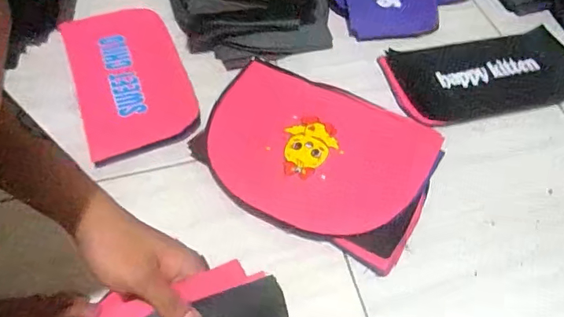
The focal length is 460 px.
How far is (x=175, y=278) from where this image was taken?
37.1cm

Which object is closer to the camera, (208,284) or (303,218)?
(208,284)

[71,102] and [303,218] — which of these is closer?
[303,218]

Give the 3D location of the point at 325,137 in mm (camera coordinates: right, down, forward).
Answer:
(57, -28, 597)

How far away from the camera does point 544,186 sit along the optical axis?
0.596m

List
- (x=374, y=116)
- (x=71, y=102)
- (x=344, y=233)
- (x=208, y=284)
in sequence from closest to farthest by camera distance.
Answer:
(x=208, y=284)
(x=344, y=233)
(x=374, y=116)
(x=71, y=102)

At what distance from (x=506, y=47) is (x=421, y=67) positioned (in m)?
0.156

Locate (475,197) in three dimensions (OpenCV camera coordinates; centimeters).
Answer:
(24.9, 5.0, 58.3)

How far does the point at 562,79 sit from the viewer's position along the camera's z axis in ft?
2.275

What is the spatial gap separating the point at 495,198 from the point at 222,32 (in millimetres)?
466

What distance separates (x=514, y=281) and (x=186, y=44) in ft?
1.910

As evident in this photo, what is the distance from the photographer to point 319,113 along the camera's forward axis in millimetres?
620

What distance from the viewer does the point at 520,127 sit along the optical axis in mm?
650

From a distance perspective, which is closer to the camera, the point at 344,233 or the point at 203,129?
the point at 344,233

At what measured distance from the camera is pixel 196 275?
1.235 feet

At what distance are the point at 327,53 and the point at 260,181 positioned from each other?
31.0cm

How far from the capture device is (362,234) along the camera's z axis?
0.538m

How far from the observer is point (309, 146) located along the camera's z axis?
1.942 ft

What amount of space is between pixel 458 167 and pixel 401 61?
20.1 cm

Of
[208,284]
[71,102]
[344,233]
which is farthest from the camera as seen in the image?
[71,102]

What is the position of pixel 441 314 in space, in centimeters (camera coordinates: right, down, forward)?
(18.4, 17.8, 53.1)

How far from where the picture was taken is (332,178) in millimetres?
559

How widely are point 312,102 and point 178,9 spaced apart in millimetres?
281
